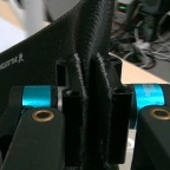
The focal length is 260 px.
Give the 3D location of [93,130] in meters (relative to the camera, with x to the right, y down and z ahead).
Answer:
(0.003, 0.018, 0.099)

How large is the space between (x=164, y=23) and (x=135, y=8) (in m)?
0.206

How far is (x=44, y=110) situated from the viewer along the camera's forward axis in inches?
3.06

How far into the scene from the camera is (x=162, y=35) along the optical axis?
1.651 meters

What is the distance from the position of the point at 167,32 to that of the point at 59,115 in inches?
66.80

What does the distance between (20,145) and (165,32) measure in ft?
5.614

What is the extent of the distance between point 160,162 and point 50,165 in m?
0.028

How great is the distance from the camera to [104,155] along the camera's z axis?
96 millimetres

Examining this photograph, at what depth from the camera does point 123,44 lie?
1.614 meters

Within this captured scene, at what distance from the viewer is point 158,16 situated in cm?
152.6

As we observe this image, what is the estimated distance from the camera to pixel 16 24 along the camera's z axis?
54.4 cm

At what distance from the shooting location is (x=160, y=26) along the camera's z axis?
5.244ft

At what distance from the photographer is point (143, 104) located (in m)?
0.090

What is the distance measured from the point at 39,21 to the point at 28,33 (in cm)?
1.8

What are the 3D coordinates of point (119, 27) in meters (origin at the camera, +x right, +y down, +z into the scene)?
(0.218, -0.364, 1.660)

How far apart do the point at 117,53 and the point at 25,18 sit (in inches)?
52.67

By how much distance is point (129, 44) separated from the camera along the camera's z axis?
1.613 meters

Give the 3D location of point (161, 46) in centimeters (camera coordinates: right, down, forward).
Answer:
(45.9, -23.3, 160.1)
